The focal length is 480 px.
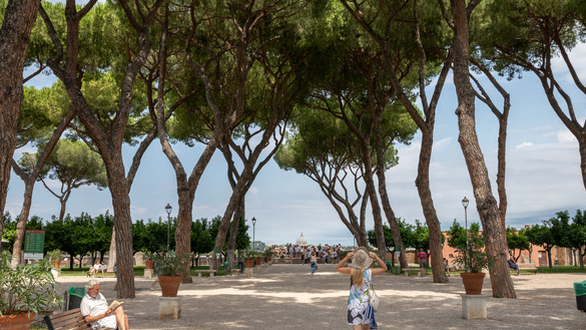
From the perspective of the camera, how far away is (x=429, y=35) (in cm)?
1657

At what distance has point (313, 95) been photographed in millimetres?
21286

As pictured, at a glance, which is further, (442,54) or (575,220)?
(575,220)

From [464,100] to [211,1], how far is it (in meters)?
8.54

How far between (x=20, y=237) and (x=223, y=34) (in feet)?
34.3

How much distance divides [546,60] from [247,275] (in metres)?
14.7

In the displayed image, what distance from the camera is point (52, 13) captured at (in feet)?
54.1

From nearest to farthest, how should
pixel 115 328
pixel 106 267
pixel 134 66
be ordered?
1. pixel 115 328
2. pixel 134 66
3. pixel 106 267

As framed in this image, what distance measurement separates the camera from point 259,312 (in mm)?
9244

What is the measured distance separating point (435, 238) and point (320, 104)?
11069 mm

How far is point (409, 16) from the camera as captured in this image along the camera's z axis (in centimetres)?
1621

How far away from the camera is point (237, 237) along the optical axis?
94.4ft

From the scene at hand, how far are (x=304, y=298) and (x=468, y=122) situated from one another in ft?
18.6

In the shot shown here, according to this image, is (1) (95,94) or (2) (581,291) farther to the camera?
(1) (95,94)

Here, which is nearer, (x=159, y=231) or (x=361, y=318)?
(x=361, y=318)

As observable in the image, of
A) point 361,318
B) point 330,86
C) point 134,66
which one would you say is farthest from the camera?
point 330,86

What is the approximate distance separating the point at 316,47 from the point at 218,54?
369 cm

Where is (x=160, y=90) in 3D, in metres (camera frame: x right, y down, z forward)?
(-4.07, -2.29, 14.67)

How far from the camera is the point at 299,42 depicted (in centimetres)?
1791

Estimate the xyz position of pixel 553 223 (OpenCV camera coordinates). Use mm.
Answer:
(14195, 3159, 25780)

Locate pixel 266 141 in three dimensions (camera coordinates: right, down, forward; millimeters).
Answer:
(-1072, -959, 19707)

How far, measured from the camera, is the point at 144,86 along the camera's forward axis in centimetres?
1973

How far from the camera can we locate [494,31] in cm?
1751
